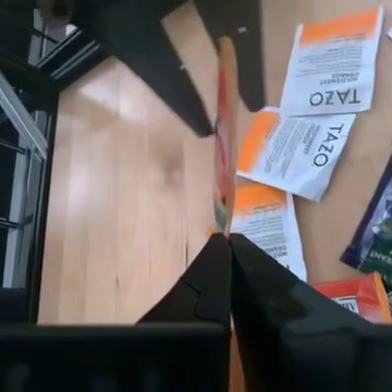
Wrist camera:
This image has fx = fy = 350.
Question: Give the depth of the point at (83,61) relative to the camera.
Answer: 48.0 cm

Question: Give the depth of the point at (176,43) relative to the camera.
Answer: 39.1 cm

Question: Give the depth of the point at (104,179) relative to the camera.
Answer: 40.4 cm

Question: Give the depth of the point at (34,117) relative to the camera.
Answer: 51.0 cm

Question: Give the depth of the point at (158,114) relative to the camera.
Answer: 37.7 cm

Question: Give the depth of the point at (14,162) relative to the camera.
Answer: 243.1 cm

